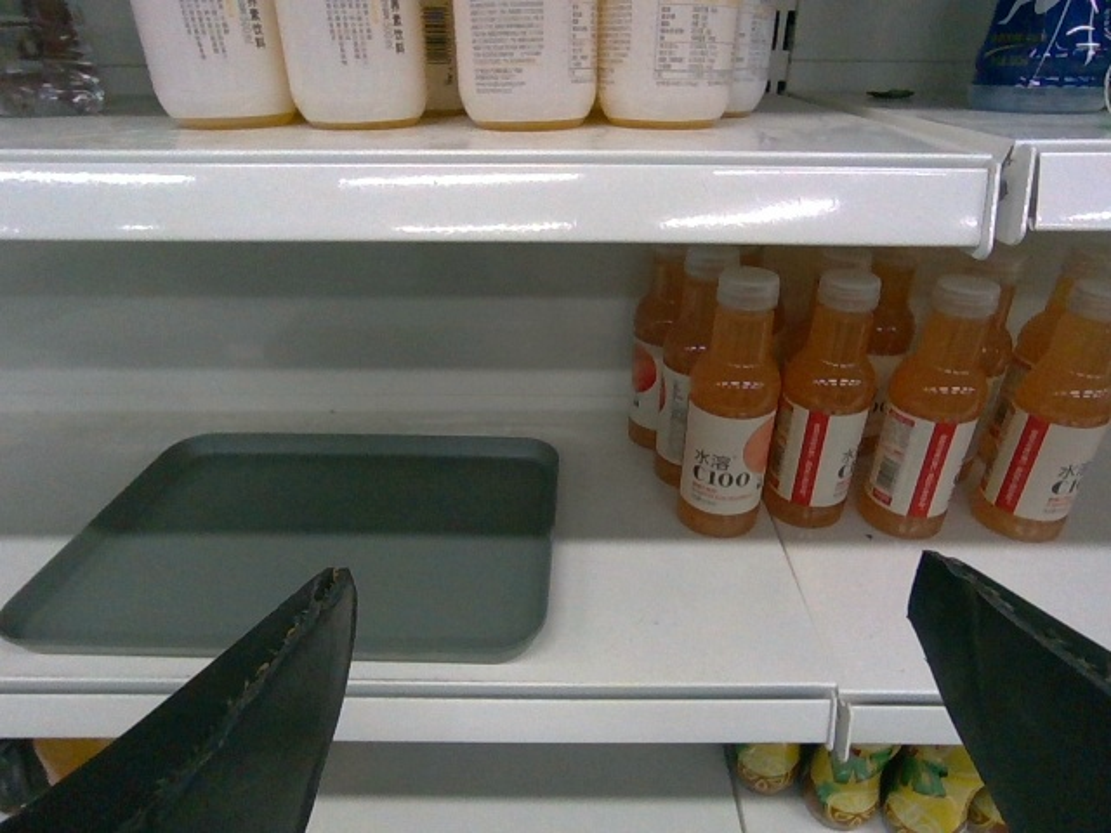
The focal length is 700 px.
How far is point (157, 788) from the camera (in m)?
0.062
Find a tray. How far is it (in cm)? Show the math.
Pixel: (426, 564)
Edges: (71, 540), (550, 551)
Size in the image = sqrt((550 - 71)**2 + (551 - 540)**2) = 479 px
Real size ~ 35.2 cm
Depth = focal length * real size / size in the image = 700 * 35.2 / 479 = 51.4 cm
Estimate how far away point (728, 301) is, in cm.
45.2
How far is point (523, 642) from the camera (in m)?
0.422
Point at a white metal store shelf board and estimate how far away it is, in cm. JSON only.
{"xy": [677, 637], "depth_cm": 43.7}
